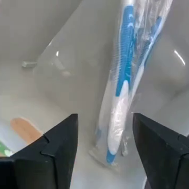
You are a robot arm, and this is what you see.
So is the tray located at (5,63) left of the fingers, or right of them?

left

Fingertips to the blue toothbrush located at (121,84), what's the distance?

~0.029 meters

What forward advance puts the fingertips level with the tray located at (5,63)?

~0.034 meters

